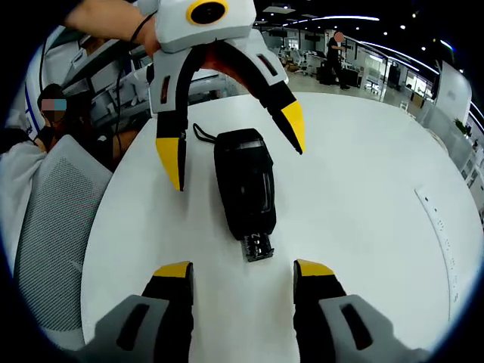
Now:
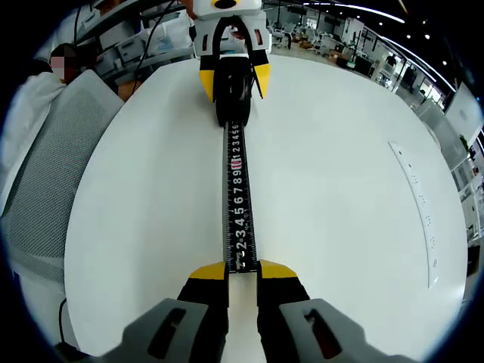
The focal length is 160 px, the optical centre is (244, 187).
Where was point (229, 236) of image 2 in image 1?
out of view
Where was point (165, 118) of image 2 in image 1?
[159, 216]
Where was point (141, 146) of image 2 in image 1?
[138, 259]
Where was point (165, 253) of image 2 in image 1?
out of view
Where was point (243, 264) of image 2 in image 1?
out of view
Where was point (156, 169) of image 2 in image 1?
hidden
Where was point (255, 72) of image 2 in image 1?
moved
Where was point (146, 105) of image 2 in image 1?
[134, 186]
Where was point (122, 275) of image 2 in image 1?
out of view
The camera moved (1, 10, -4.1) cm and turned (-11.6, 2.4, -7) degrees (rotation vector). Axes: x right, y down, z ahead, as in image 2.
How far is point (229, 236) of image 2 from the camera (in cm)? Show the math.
Match in image 1: out of view, so can't triangulate
Depth by eye ~ 12.2 cm
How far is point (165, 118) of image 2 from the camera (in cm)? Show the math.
Match in image 1: (159, 216)
Lens distortion: too large to triangulate
Depth by eye ~ 22.3 cm
